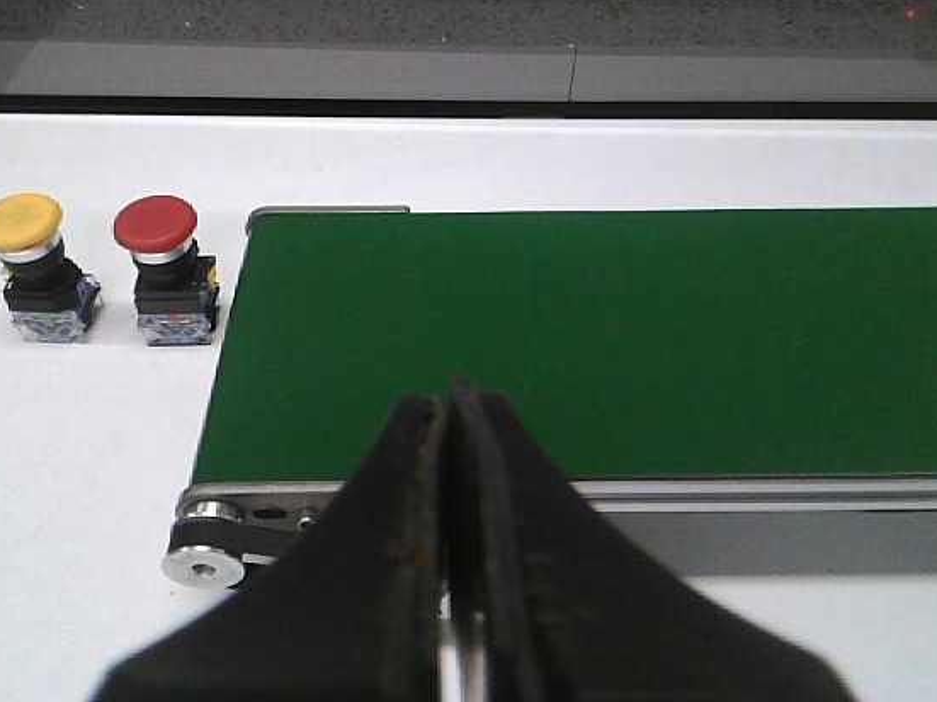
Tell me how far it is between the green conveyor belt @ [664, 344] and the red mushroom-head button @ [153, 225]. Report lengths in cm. 23.9
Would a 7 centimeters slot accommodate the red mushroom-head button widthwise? Yes
